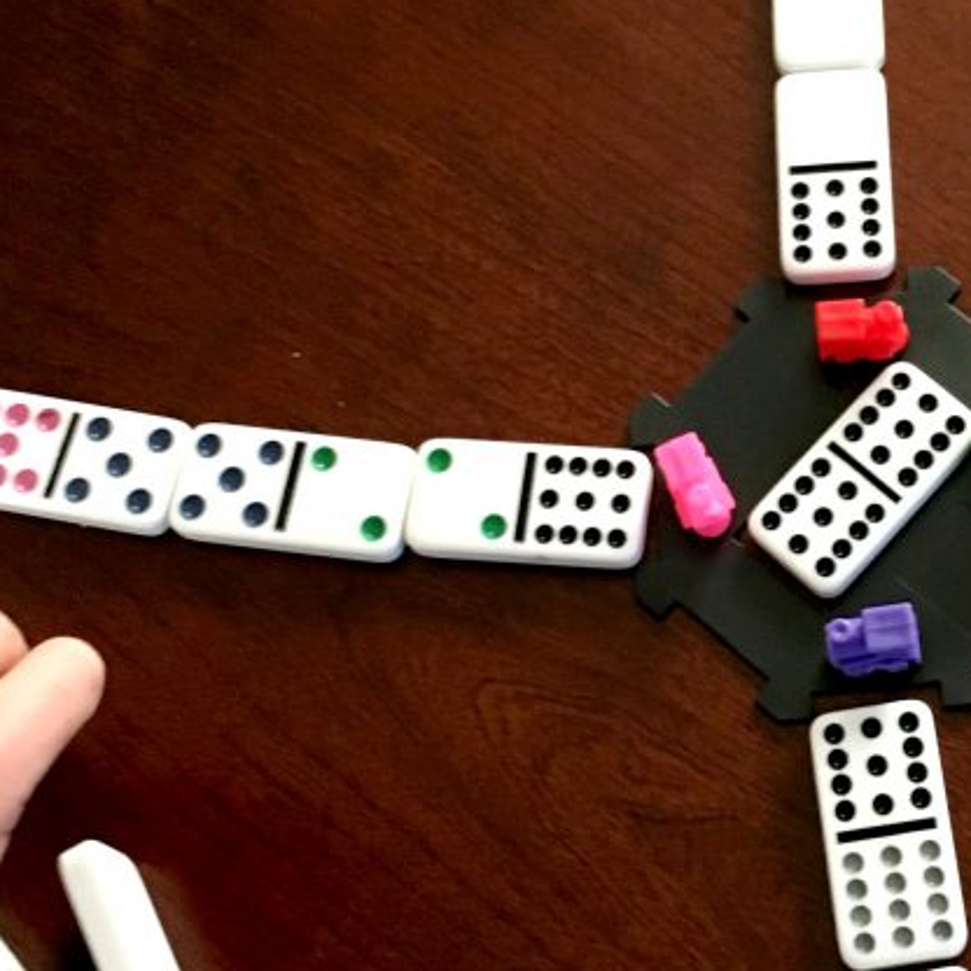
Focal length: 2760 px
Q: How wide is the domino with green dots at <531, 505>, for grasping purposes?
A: Approx. 2.4cm.
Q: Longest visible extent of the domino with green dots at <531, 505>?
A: Approx. 4.7cm.
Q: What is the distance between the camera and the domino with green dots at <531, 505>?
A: Approx. 55.5cm.
